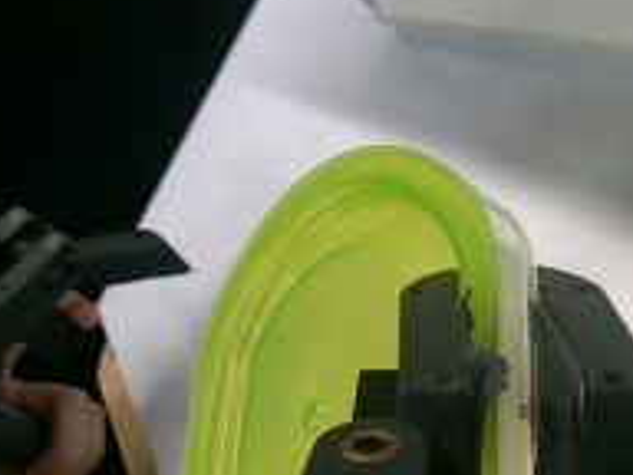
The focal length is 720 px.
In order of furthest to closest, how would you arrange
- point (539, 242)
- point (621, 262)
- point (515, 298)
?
point (539, 242) > point (621, 262) > point (515, 298)

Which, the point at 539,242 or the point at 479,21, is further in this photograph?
the point at 479,21

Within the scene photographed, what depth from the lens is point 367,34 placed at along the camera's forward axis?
34.4cm

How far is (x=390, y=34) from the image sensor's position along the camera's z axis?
32.6 cm

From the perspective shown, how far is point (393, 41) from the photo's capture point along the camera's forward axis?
320 millimetres

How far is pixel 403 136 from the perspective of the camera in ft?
0.93

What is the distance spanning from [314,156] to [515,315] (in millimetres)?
243

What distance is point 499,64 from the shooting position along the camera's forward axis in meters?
0.25

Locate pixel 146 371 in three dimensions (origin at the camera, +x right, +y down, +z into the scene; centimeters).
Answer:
(-8.9, 7.3, 40.4)

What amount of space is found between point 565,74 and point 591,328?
15.6 cm

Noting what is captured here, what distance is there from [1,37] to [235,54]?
1.305 ft

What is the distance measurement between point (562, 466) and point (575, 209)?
13.4 cm

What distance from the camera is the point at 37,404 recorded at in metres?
0.32

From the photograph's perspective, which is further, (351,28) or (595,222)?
(351,28)

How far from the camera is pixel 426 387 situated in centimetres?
7.8

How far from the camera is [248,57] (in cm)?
45.9

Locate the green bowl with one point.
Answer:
[304, 374]

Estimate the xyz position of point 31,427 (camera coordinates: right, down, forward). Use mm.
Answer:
(-111, 76, 301)
